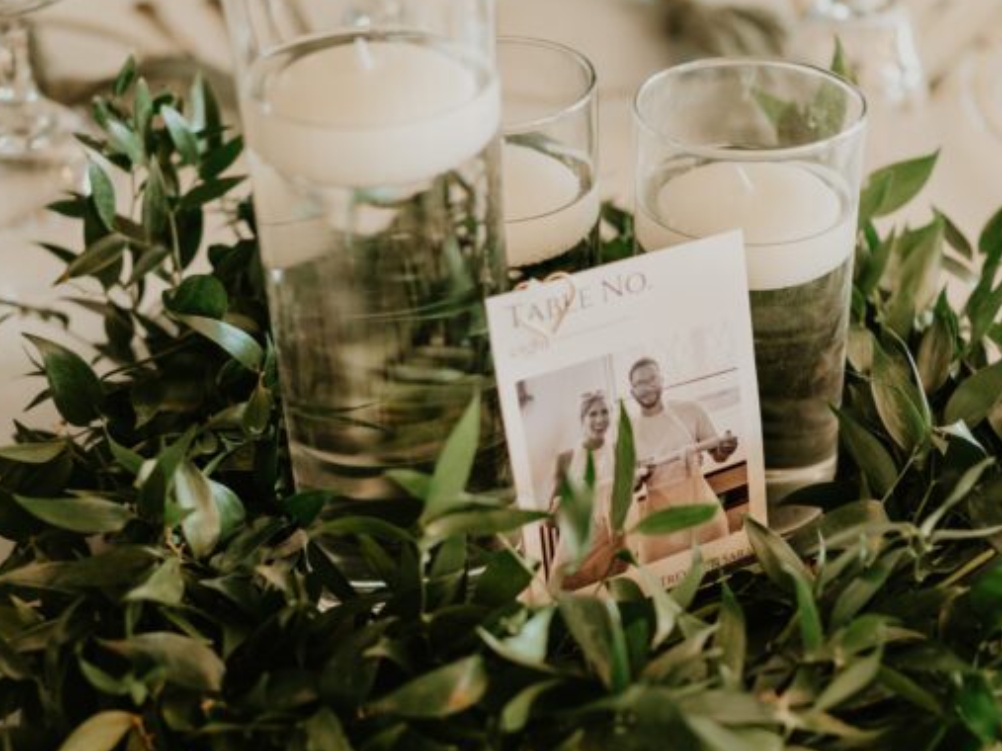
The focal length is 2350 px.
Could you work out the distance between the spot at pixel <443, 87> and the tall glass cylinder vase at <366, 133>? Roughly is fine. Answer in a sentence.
The segment joining the spot at pixel <443, 87> and the tall glass cylinder vase at <366, 133> has a length of 3 centimeters.
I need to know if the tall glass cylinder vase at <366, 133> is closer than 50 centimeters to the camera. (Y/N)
N
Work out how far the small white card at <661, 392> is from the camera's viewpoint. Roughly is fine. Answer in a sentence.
The small white card at <661, 392> has a depth from the camera of 89 centimeters.
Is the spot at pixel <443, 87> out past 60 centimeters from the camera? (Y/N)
Y
